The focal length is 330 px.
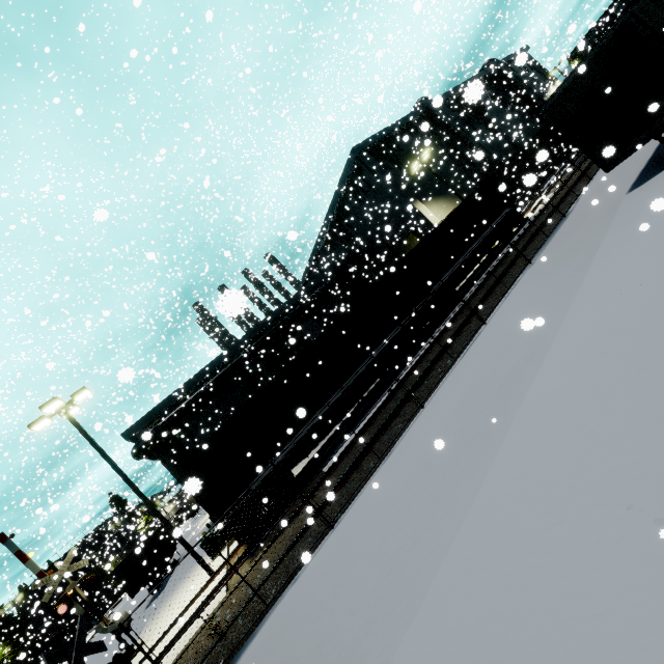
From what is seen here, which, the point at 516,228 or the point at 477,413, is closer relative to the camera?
the point at 477,413

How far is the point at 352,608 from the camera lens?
540cm

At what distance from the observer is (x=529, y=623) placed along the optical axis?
281 centimetres

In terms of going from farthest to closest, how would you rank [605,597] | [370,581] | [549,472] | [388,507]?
[388,507], [370,581], [549,472], [605,597]

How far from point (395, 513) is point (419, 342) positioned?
38.3ft

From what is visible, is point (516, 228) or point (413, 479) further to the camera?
point (516, 228)

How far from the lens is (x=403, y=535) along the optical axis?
19.4ft

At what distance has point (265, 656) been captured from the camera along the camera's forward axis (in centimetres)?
614

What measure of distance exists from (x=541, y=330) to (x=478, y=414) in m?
2.97

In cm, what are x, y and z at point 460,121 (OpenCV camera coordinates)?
(1529, -2508, 3962)

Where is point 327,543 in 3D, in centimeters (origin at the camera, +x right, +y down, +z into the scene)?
(-11, 496, 779)

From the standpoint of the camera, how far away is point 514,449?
4789mm

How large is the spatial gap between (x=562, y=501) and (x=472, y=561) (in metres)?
1.22

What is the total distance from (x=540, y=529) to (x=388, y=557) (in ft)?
10.4

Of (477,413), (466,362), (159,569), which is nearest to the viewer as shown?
(477,413)

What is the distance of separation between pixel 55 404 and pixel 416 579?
1555 cm

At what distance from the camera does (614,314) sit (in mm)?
5484

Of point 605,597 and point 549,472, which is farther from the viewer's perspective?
point 549,472

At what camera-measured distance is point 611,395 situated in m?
4.10

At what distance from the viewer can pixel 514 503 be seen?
3984 mm

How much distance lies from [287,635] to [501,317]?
394 inches

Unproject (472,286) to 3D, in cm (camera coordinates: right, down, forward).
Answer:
(822, -264, 1942)

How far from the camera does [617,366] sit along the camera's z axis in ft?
14.5
